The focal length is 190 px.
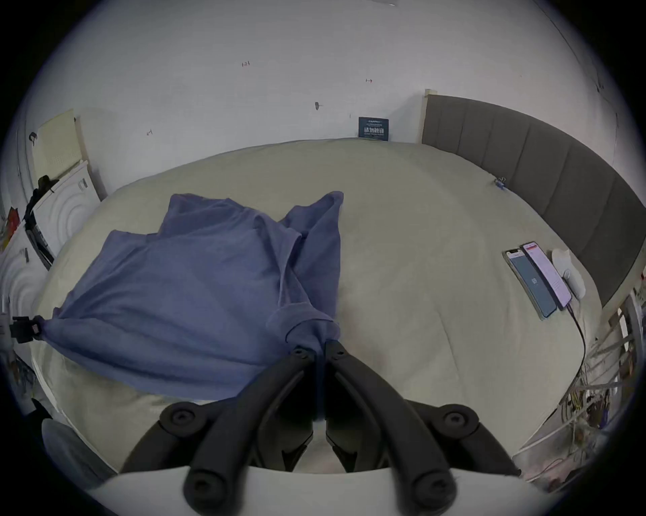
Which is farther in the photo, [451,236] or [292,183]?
[292,183]

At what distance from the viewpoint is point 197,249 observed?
217 mm

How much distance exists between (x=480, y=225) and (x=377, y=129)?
0.884 metres

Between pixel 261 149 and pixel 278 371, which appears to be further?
pixel 261 149

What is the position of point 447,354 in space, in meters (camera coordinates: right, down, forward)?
(0.120, 0.093, 0.145)

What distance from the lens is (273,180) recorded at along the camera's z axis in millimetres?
415

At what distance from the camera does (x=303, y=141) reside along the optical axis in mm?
807

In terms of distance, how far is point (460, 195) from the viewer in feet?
1.178

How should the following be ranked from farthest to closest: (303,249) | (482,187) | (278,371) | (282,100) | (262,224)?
(282,100)
(482,187)
(262,224)
(303,249)
(278,371)

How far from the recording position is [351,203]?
32.8 centimetres

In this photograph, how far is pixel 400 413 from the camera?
4.5 cm

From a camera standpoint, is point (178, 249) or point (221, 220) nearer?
point (178, 249)

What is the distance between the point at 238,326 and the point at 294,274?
2.90 inches

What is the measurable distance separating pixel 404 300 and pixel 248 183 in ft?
1.377

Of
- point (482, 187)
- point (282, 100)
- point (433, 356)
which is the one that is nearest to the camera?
point (433, 356)

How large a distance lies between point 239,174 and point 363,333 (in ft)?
1.705

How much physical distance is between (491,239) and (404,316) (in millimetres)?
250

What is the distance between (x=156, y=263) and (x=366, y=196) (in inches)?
14.60

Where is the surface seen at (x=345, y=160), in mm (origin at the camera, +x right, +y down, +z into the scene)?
(65, -290, 519)

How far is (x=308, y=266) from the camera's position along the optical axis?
189 millimetres

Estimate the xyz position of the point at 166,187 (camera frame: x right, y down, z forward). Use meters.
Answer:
(-0.568, -0.259, 0.511)

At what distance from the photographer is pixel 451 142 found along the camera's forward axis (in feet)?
2.022

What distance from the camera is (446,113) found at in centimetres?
59.1
